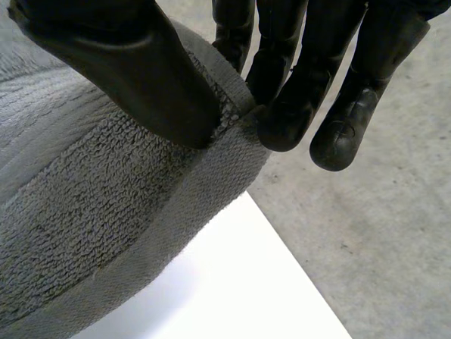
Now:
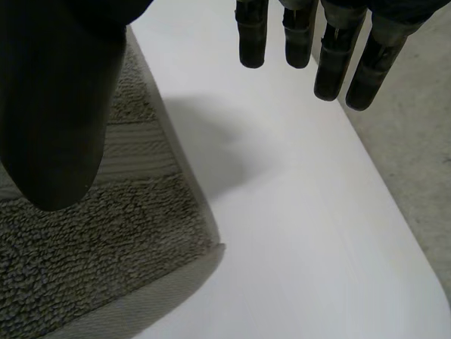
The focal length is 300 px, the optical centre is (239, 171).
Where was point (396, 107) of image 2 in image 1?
[299, 206]
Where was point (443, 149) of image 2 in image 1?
[338, 237]
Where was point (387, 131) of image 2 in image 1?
[296, 226]
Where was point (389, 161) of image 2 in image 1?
[302, 250]
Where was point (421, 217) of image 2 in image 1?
[335, 294]
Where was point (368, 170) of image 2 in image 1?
[284, 261]
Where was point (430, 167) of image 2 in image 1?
[333, 252]
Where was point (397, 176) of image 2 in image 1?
[310, 261]
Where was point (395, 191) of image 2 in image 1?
[311, 274]
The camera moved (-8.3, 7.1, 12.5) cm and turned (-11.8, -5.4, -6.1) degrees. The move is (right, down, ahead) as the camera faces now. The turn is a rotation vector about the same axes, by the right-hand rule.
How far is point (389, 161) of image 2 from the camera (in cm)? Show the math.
Same point in image 1: (302, 250)
Lens distortion: small
Corrected for the turn = (302, 250) rotated by (11.8, 5.4, 6.1) degrees = (324, 195)
Parallax in x = 324 - 389 = -65 px
Pixels from centre = 324 - 239 = 85 px
Depth = (focal length · move right - pixels from centre · move ahead) / parallax = (300 · (-8.3) - 85 · 12.5) / (-65) = (-2490 - 1062.5) / (-65) = -3552.5 / (-65) = 54.7 cm
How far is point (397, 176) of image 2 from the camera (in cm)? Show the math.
Same point in image 1: (310, 261)
Lens distortion: small
Corrected for the turn = (310, 261) rotated by (11.8, 5.4, 6.1) degrees = (330, 206)
Parallax in x = 330 - 397 = -67 px
Pixels from centre = 330 - 239 = 91 px
Depth = (focal length · move right - pixels from centre · move ahead) / parallax = (300 · (-8.3) - 91 · 12.5) / (-67) = (-2490 - 1137.5) / (-67) = -3627.5 / (-67) = 54.1 cm
